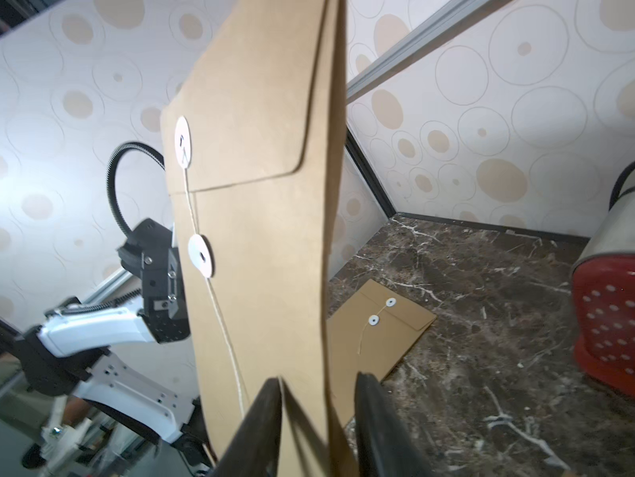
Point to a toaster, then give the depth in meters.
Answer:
(619, 215), 0.277 meters

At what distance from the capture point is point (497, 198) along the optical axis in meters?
0.60

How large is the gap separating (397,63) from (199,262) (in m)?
0.56

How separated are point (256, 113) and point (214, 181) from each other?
49 mm

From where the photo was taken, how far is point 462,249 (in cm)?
62.6

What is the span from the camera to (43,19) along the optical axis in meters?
0.60

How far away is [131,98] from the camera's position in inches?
27.03

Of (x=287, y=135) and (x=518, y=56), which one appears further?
(x=518, y=56)

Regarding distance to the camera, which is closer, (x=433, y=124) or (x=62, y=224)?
(x=433, y=124)

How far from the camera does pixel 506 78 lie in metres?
0.43

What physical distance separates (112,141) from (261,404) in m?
0.84

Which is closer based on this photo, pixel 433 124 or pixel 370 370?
pixel 370 370

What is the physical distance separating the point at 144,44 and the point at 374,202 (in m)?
0.80

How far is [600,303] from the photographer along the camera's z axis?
10.28 inches

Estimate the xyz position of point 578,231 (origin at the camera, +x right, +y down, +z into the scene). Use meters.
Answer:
(0.496, -0.012, 0.500)

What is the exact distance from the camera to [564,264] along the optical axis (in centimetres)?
45.6

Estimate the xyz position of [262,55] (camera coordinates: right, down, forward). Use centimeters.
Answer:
(-1.6, -5.0, 7.8)

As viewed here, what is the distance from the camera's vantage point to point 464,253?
2.014ft
